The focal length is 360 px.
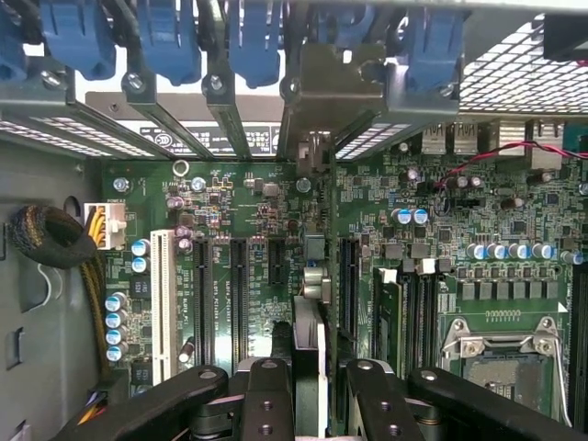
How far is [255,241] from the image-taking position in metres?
0.20

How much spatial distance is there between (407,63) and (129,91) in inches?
2.75

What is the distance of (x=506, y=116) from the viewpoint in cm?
17.5

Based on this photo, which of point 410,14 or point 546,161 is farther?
point 546,161

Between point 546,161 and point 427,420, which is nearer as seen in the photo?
point 427,420

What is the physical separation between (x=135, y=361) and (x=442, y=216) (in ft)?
0.63

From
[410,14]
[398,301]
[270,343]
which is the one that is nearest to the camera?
[410,14]

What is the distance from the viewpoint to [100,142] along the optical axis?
0.15 m

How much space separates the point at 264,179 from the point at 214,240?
4.4cm

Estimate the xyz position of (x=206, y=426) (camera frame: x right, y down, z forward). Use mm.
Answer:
(-22, 52, 92)

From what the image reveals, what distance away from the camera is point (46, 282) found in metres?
0.16

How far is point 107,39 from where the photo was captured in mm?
82

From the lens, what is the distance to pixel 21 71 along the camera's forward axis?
0.278 ft

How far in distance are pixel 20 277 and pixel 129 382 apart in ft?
0.29

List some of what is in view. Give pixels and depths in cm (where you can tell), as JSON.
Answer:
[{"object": "green motherboard", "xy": [230, 220], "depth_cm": 20.2}, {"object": "card", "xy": [310, 312]}]

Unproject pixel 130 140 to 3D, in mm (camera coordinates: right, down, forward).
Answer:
(-64, -33, 142)

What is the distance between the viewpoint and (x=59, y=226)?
0.15m

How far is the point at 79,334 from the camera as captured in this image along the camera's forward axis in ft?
0.60
